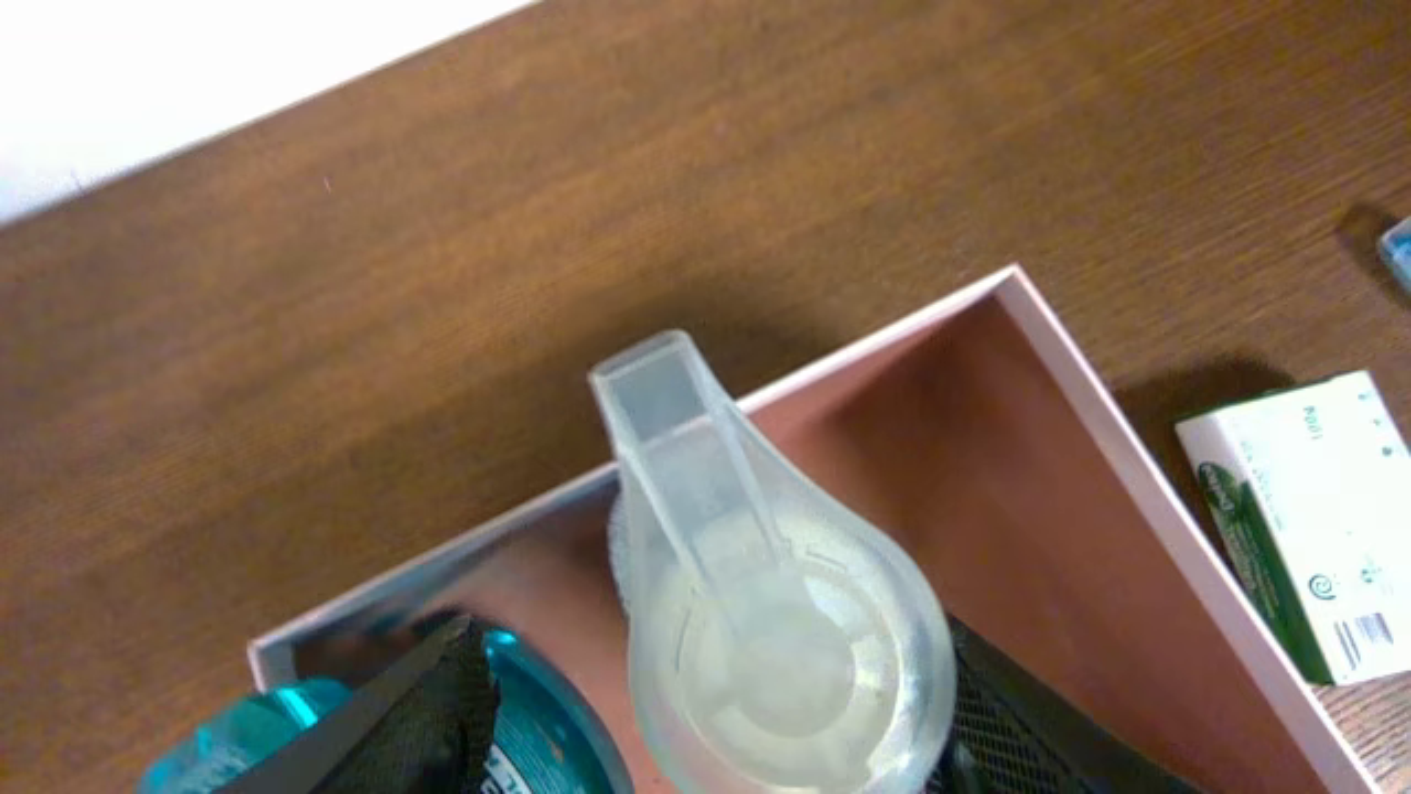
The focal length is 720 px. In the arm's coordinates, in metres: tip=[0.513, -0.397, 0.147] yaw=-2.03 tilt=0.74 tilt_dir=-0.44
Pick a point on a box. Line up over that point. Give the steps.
Box: at (953, 422)
Spot straight below the gripper: (700, 652)
Gap right in the image ~ 0.081 m
Gap up in the image ~ 0.066 m
Image right, in the arm's axes = (cos(yaw), sin(yaw)) = (cos(-2.03), sin(-2.03)) = (-0.443, -0.896)
Image up, in the arm's axes = (-sin(yaw), cos(yaw)) = (0.896, -0.443)
Move = gap right * image right + gap up * image up = 0.081 * (-0.443, -0.896) + 0.066 * (0.896, -0.443) = (0.023, -0.102) m
Target = tip + move = (0.513, -0.397) + (0.023, -0.102) = (0.536, -0.499) m
Distance to move = sqrt(0.023**2 + (-0.102)**2) = 0.105 m
Lined up to begin with (within 0.02 m)? 0.105 >= 0.02, so no
